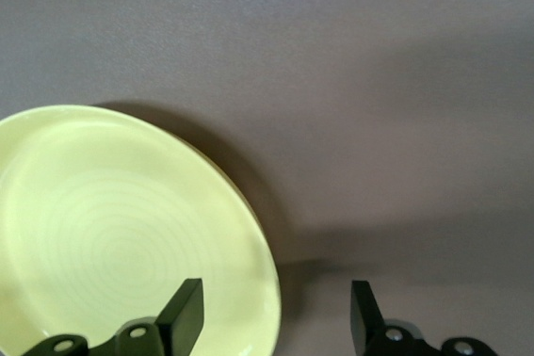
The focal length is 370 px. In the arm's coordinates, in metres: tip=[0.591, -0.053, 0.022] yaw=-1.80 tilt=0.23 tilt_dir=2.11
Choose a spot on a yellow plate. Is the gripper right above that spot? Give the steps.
Yellow plate: at (116, 213)
Where the gripper would land: (290, 267)
Offset right in the image ≈ -0.092 m
Offset up in the image ≈ 0.027 m
Image right, in the arm's axes = (cos(yaw), sin(yaw)) = (cos(-1.80), sin(-1.80)) = (-0.227, -0.974)
Image up, in the arm's axes = (-sin(yaw), cos(yaw)) = (0.974, -0.227)
Move = offset right × image right + offset up × image up = -0.092 × (-0.227, -0.974) + 0.027 × (0.974, -0.227) = (0.047, 0.083) m
Target = tip + move = (0.591, -0.053) + (0.047, 0.083) = (0.638, 0.030) m
Length of the move = √(0.047² + 0.083²) = 0.095 m
Lined up (within 0.02 m)? 0.095 ≥ 0.02, so no
